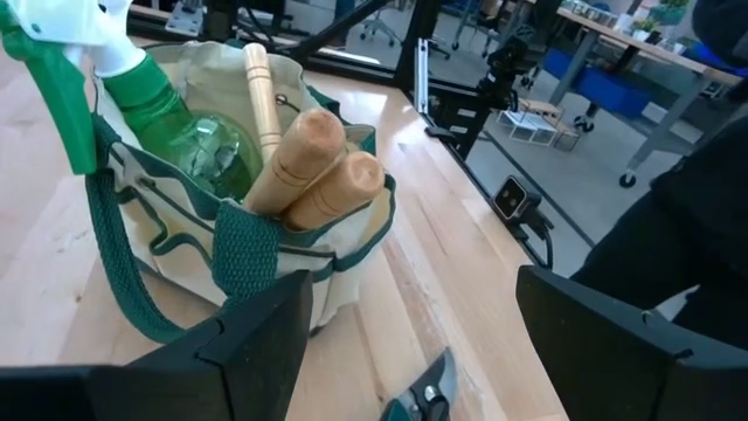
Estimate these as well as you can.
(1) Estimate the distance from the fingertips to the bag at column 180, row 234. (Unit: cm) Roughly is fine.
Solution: roughly 14 centimeters
